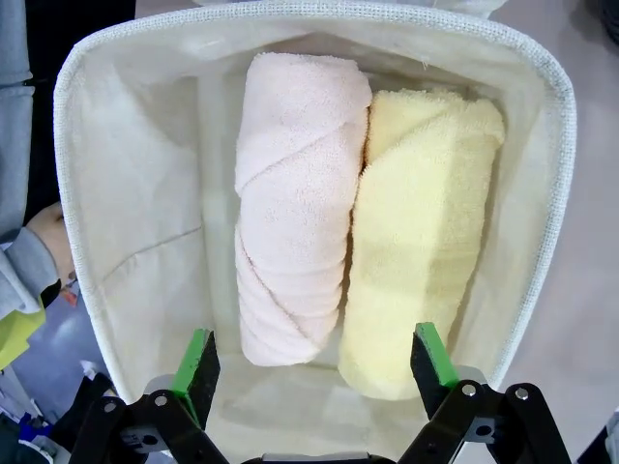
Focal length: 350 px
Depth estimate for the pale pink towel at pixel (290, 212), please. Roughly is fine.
8 in.
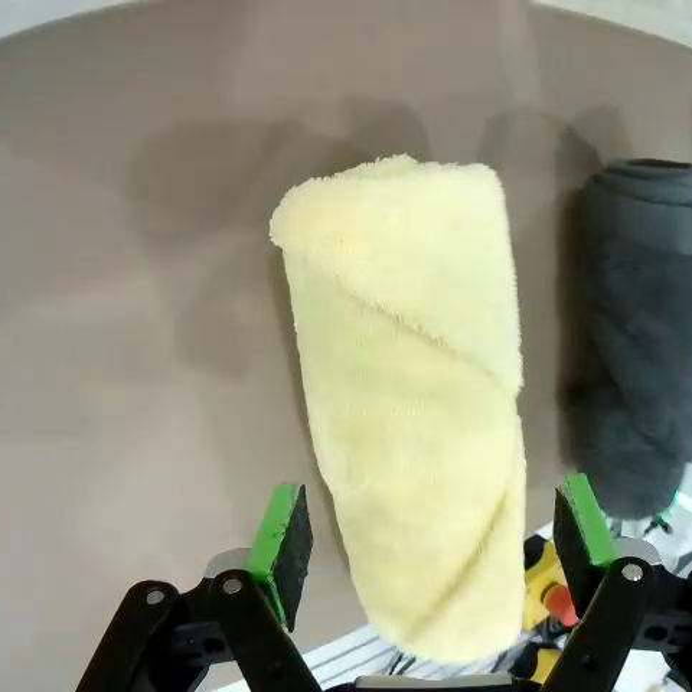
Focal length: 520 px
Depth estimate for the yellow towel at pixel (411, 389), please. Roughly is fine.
6 in.
